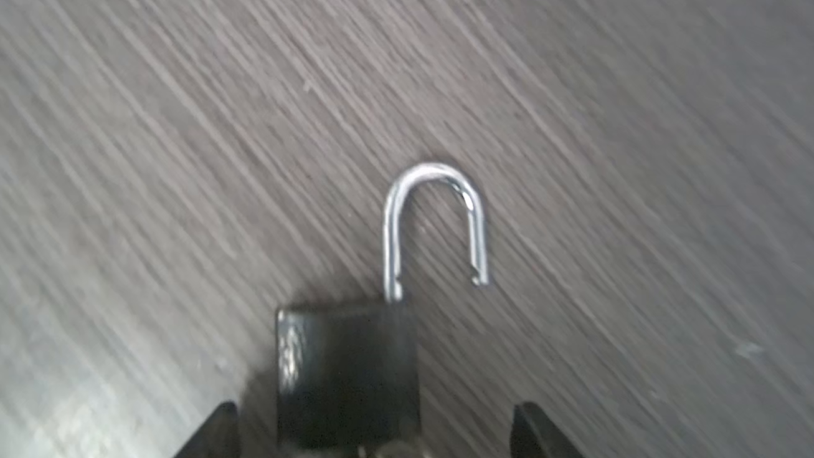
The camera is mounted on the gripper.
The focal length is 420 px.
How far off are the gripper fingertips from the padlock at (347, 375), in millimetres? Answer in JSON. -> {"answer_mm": 13}
